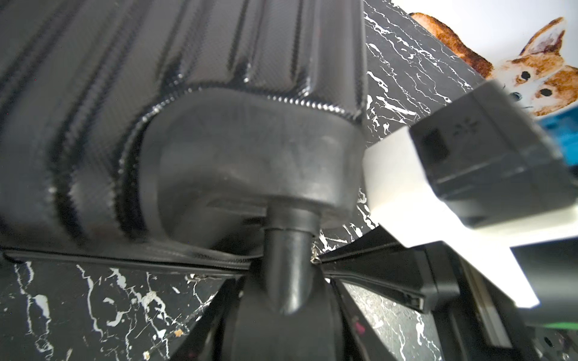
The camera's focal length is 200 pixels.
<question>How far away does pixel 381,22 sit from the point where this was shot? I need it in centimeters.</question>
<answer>Around 42.2 cm.</answer>
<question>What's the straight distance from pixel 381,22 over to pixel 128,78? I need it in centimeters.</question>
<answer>The distance is about 52.1 cm.</answer>
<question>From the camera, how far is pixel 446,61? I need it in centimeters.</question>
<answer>Roughly 40.4 cm.</answer>
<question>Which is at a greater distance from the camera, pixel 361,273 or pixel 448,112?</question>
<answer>Pixel 361,273 lies farther out.</answer>
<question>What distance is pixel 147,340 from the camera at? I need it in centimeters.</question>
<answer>It's roughly 20.8 cm from the lens.</answer>
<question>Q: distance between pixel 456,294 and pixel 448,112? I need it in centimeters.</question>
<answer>Estimated: 9.4 cm.</answer>
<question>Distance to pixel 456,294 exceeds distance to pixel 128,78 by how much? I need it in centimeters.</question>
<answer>by 4.6 cm</answer>
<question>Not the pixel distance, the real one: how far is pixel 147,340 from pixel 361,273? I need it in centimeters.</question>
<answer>Best guess: 23.0 cm.</answer>
